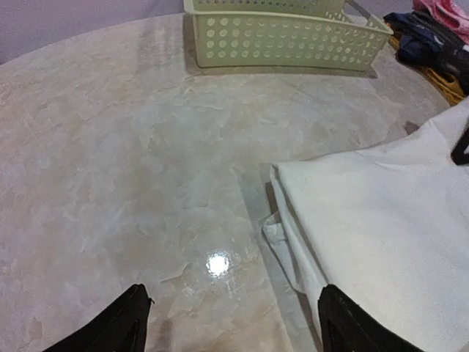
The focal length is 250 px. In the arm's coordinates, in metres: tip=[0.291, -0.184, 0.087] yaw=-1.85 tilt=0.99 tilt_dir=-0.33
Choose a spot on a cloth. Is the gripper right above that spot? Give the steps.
Cloth: at (375, 218)
Where the gripper would land: (223, 305)
Offset right in the image ≈ 0.135 m
Offset up in the image ≈ 0.066 m
Image right, in the arm's axes = (cos(yaw), sin(yaw)) = (cos(-1.85), sin(-1.85)) = (-0.276, -0.961)
Image up, in the arm's axes = (-sin(yaw), cos(yaw)) = (0.961, -0.276)
Move = offset right * image right + offset up * image up = 0.135 * (-0.276, -0.961) + 0.066 * (0.961, -0.276) = (0.026, -0.148) m
Goal = tip + move = (0.291, -0.184) + (0.026, -0.148) = (0.317, -0.332) m
Length of the move = sqrt(0.026^2 + (-0.148)^2) = 0.150 m
Lined up (within 0.02 m)? 0.150 >= 0.02, so no
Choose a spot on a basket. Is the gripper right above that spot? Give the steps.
Basket: at (303, 33)
Where the gripper would land: (223, 305)
Offset right in the image ≈ 0.090 m
Offset up in the image ≈ 0.286 m
Image right, in the arm's axes = (cos(yaw), sin(yaw)) = (cos(-1.85), sin(-1.85)) = (-0.276, -0.961)
Image up, in the arm's axes = (-sin(yaw), cos(yaw)) = (0.961, -0.276)
Move = offset right * image right + offset up * image up = 0.090 * (-0.276, -0.961) + 0.286 * (0.961, -0.276) = (0.250, -0.165) m
Goal = tip + move = (0.291, -0.184) + (0.250, -0.165) = (0.541, -0.349) m
Length of the move = sqrt(0.250^2 + (-0.165)^2) = 0.300 m
Lined up (within 0.02 m)? 0.300 >= 0.02, so no
